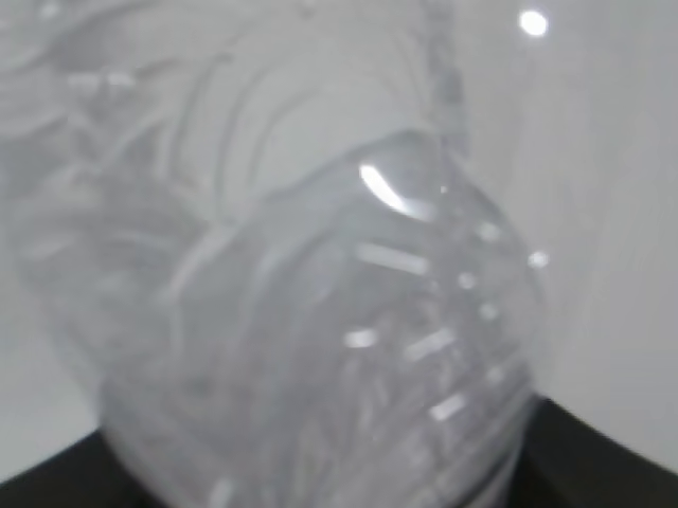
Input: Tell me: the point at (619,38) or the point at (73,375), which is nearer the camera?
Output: The point at (73,375).
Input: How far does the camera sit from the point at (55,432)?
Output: About 28.0 cm.
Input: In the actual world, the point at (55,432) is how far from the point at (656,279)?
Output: About 35.1 cm.
